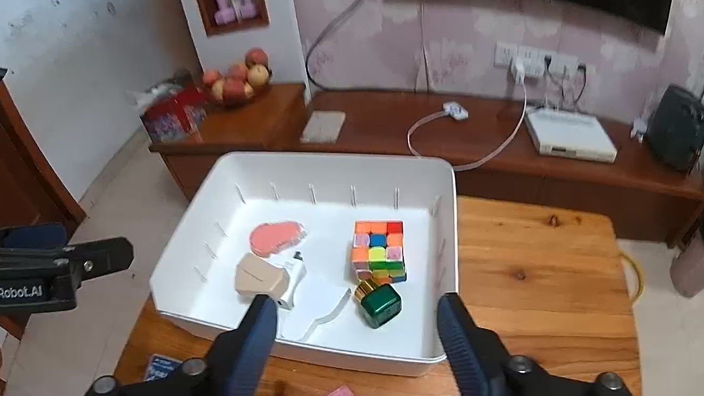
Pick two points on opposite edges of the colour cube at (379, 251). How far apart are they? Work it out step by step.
True span ≈ 5.5 cm
Edges: (351, 253), (403, 250)
Span in the image = sqrt((403 - 351)^2 + (253 - 250)^2) = 52 px
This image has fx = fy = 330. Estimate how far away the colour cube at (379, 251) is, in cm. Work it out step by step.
Depth = focal length * true span / span in the image = 330 * 5.5 / 52 = 34.9 cm
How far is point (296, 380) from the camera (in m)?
0.31
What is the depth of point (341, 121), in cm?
114.7
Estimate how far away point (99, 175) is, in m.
1.64
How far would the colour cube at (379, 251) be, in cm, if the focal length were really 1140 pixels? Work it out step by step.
Depth = focal length * true span / span in the image = 1140 * 5.5 / 52 = 120.6 cm
